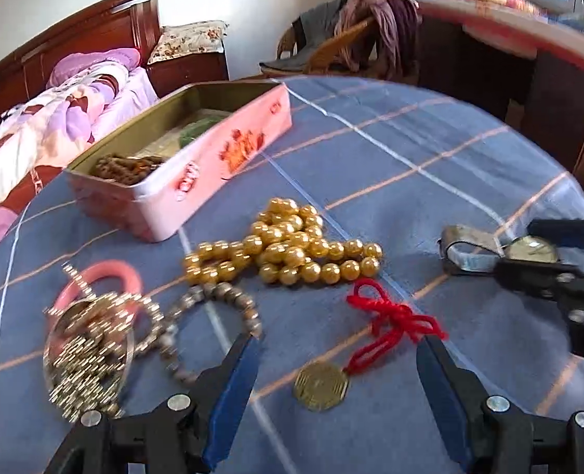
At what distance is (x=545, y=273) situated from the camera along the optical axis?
120 millimetres

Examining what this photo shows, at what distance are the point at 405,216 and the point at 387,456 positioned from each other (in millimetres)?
149

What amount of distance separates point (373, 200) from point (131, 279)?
0.570 feet

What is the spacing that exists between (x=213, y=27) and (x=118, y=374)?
2.347 meters

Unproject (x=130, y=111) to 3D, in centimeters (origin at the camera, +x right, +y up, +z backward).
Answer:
(-80.5, 61.5, -133.9)

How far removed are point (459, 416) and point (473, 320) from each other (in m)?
0.091

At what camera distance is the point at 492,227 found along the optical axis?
181mm

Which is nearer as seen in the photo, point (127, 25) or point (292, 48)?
point (292, 48)

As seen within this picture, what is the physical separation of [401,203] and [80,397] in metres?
0.234

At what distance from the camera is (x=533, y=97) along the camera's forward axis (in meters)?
0.857

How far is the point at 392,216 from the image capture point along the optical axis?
0.205m

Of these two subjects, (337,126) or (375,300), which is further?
(337,126)

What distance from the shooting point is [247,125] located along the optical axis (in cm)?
26.5

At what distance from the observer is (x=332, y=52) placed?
1.052 meters

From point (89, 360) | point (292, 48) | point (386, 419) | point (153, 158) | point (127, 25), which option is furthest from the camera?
point (127, 25)

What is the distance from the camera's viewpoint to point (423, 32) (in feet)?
4.422

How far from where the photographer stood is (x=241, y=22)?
6.761ft

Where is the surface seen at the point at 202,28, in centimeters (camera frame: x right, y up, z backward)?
(-66.3, 143.4, -180.5)

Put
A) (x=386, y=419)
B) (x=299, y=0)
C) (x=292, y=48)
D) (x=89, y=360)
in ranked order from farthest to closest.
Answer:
(x=299, y=0) → (x=292, y=48) → (x=89, y=360) → (x=386, y=419)

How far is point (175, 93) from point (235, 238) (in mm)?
252

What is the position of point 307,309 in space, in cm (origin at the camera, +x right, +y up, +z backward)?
(0.8, -3.7, -16.2)

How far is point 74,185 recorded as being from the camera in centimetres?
24.3
